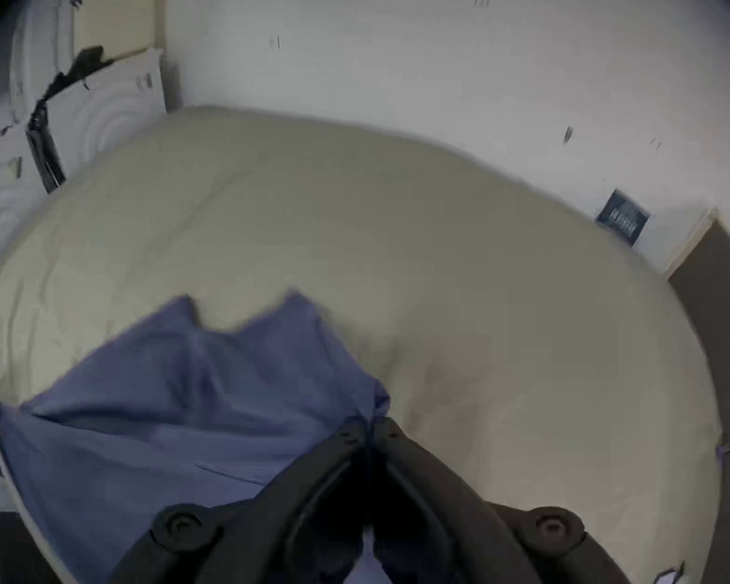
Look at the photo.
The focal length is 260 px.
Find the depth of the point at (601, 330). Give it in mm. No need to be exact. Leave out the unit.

289

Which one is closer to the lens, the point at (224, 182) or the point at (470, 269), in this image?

point at (470, 269)

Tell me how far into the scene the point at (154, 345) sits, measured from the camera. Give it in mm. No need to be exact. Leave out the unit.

194

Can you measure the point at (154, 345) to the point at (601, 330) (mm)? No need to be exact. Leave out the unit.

561

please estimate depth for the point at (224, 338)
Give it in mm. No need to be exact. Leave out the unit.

209

